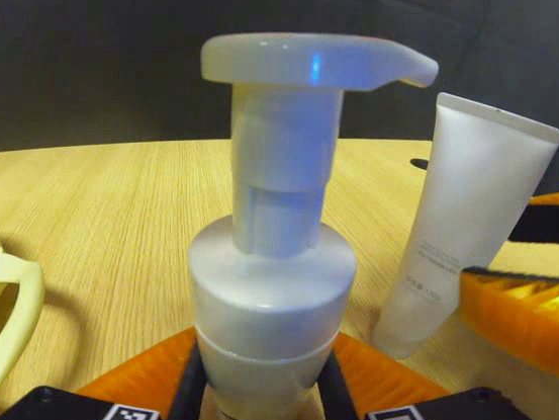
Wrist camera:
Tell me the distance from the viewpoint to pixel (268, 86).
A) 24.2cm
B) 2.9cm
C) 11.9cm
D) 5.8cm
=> D
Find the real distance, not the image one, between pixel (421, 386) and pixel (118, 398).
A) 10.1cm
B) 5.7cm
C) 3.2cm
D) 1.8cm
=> A
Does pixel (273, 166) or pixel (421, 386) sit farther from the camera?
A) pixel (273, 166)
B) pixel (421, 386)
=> B
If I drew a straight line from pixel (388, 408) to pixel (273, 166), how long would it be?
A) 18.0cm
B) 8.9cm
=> B
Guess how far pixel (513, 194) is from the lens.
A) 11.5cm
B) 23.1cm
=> A
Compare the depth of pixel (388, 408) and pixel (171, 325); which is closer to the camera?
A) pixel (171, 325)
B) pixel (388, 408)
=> B
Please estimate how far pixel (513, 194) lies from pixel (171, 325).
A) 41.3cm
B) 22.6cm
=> B
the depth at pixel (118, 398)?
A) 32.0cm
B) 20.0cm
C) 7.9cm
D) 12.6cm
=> C
